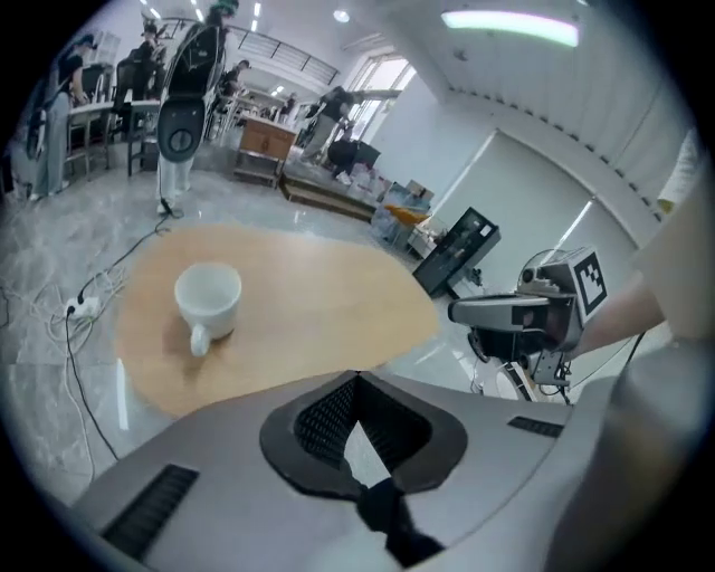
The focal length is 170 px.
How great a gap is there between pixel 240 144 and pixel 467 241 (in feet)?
9.239

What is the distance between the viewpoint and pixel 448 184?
238.8cm

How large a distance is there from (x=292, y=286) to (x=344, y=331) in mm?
186

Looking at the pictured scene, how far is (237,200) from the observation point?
1399 millimetres

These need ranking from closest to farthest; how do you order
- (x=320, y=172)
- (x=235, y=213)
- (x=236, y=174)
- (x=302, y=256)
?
(x=302, y=256), (x=235, y=213), (x=236, y=174), (x=320, y=172)

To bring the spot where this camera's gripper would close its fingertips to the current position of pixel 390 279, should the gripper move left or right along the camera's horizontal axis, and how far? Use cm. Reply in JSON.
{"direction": "right", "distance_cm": 14.9}

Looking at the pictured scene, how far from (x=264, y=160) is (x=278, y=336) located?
2.466 meters

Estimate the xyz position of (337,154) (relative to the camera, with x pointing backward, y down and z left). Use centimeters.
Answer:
(-259.5, -232.8, 31.3)

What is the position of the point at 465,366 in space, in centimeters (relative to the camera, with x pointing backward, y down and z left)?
(-142.5, 84.3, -111.0)

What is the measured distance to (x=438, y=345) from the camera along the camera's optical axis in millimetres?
1453

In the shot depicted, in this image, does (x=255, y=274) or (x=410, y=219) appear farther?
(x=410, y=219)

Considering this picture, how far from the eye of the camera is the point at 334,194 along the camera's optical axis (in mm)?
2501

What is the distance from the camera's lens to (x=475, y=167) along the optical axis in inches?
83.38

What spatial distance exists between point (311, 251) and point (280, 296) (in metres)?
0.242

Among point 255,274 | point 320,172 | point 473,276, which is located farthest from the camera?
point 320,172

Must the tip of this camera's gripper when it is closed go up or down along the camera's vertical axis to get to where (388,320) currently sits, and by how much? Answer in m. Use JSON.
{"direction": "down", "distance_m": 0.068}

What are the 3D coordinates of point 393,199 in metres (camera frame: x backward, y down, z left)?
(-2.550, -1.379, -0.627)

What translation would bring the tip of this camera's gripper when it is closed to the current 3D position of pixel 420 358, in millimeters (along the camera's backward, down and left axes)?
(-1115, 537, -509)

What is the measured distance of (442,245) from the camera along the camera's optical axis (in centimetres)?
186.2

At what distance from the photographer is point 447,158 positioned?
2310mm

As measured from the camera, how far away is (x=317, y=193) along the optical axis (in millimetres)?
2345

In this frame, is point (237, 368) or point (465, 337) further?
point (465, 337)

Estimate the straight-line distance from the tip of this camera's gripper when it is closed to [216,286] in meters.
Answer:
0.277

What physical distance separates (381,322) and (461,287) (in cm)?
249.1

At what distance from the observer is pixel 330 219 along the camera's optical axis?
2163 mm

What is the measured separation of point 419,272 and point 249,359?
7.029 ft

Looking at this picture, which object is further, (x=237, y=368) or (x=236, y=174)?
(x=236, y=174)
